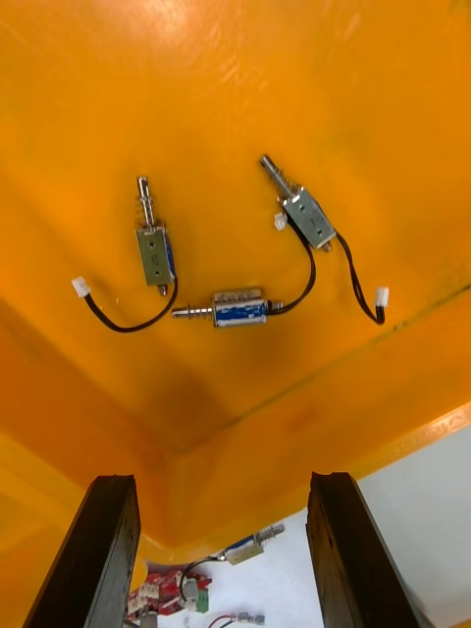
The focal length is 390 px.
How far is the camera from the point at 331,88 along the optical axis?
17.6cm

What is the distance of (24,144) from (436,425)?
0.238m

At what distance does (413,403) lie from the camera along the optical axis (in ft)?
0.658

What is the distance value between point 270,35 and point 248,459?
224 mm

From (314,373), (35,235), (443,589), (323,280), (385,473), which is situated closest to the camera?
(35,235)

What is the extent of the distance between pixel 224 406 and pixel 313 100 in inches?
7.36

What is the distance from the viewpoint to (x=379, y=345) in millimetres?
243

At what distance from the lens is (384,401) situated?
212 mm

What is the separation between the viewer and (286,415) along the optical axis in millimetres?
247

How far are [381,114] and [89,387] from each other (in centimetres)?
21.9

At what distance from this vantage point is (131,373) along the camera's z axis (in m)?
0.238

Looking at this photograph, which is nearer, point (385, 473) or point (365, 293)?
point (365, 293)

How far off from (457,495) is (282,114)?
0.347m

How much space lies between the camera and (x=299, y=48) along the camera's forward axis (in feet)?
0.550

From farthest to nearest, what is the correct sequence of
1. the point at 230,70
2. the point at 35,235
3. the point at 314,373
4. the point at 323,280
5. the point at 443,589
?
the point at 443,589, the point at 314,373, the point at 323,280, the point at 35,235, the point at 230,70

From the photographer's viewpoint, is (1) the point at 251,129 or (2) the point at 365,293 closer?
(1) the point at 251,129

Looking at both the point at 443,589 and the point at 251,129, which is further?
the point at 443,589

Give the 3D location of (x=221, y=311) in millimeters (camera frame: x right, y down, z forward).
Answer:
(-3, 4, 208)

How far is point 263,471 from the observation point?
225 millimetres

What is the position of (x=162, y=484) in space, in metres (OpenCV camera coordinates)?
(-0.041, 0.115, 0.246)

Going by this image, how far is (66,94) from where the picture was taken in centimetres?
16.7

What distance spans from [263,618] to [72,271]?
40.5 cm

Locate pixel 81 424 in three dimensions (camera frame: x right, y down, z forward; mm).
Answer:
(-81, 67, 215)
